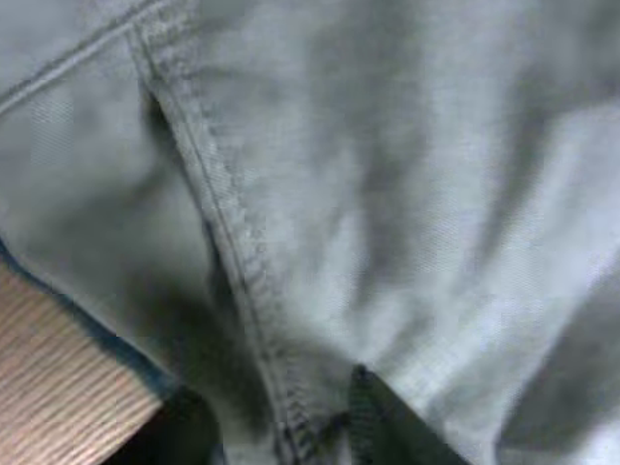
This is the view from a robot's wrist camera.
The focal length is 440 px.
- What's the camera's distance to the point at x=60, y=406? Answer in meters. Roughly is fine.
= 0.11
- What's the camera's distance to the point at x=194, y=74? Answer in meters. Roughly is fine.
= 0.10
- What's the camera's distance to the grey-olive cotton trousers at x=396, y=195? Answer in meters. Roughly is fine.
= 0.11
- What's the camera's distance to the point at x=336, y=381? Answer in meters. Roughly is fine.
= 0.11
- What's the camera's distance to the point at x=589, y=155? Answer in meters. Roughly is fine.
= 0.12
